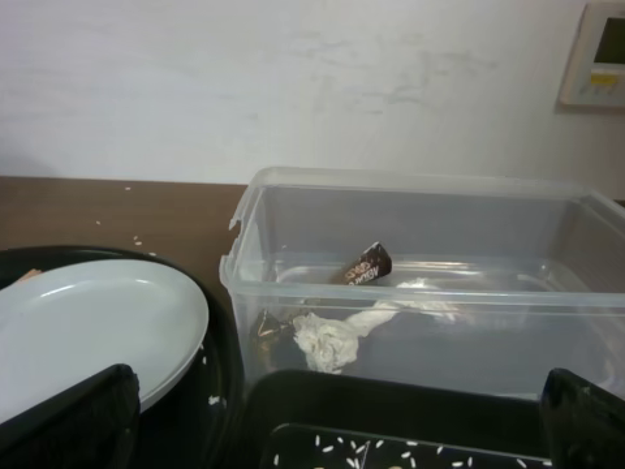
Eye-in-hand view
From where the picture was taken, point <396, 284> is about 42.0 cm away.
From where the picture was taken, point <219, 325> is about 34.5 cm away.
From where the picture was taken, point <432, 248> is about 43.9 cm away.
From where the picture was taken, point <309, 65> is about 54.5 cm away.
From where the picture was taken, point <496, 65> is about 53.2 cm away.
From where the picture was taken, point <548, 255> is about 43.7 cm away.
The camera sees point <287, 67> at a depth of 54.7 cm.
